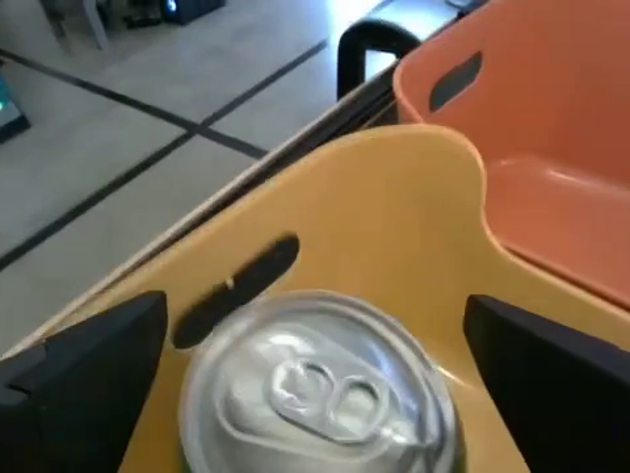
For the silver-topped soda can, give the up-or-down offset from the gripper's boresight in the wrist image. (Unit: centimeters) Format: JSON Use signs: + is down.
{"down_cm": 0.5}
I'm the arm. In my wrist camera, how far is the orange plastic bin located at 557,78 above or below where I'm pointing, in centimeters? Format: JSON Count down as positive.
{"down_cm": -6.0}
Along the gripper's pointing direction, how far is the fingertip plane from the orange plastic bin located at 557,78, in centimeters? Format: JSON
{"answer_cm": 20.0}
